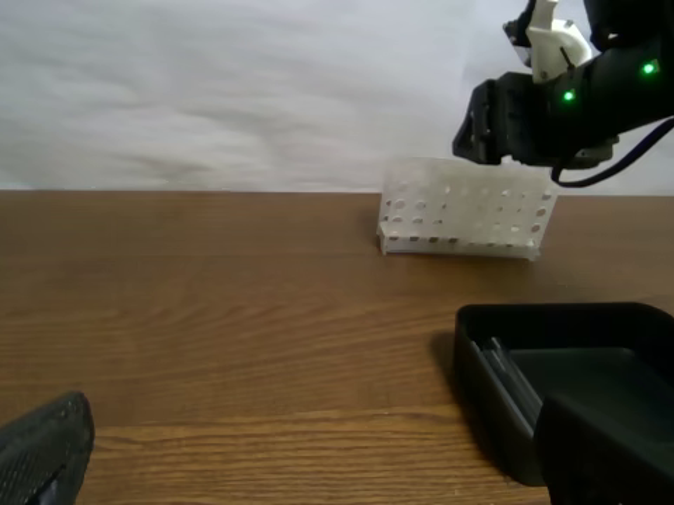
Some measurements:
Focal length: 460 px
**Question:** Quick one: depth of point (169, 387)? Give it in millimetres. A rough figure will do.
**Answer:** 317 mm

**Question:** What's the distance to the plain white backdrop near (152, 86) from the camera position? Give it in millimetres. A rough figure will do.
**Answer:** 539 mm

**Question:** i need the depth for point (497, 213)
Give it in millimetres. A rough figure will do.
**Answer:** 499 mm

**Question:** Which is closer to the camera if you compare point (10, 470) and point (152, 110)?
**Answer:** point (10, 470)

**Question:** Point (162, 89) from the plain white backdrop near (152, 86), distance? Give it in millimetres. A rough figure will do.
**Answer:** 12 mm

